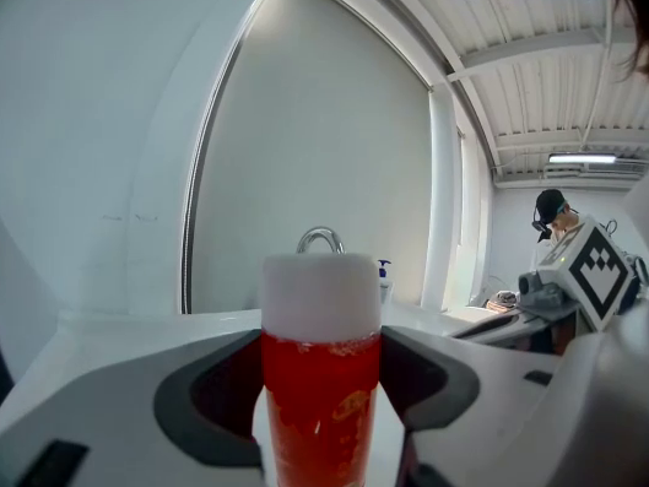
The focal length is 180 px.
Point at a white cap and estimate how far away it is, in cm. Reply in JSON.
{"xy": [315, 298], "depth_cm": 8.1}
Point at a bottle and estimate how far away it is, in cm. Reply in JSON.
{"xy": [387, 286], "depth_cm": 56.1}
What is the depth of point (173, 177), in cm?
29.3
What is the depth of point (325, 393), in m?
0.077
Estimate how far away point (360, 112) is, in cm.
79.9
